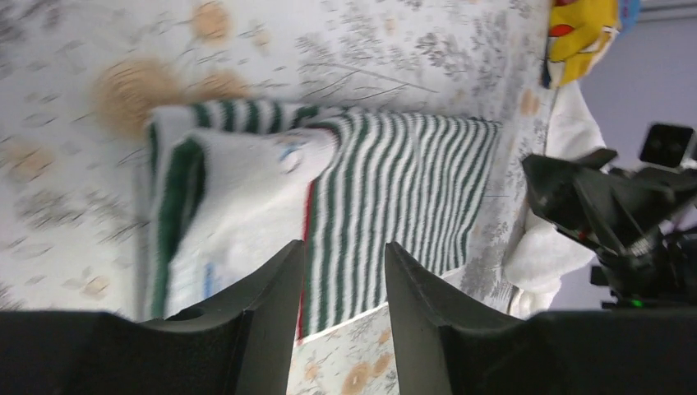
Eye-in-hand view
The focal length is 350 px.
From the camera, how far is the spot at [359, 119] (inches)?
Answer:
10.1 inches
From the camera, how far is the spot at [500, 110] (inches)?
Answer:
17.9 inches
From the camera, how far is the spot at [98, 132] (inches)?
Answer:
6.2 inches
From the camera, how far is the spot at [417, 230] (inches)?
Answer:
14.4 inches
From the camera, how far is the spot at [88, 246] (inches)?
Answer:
6.6 inches
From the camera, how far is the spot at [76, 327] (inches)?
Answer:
1.3 inches
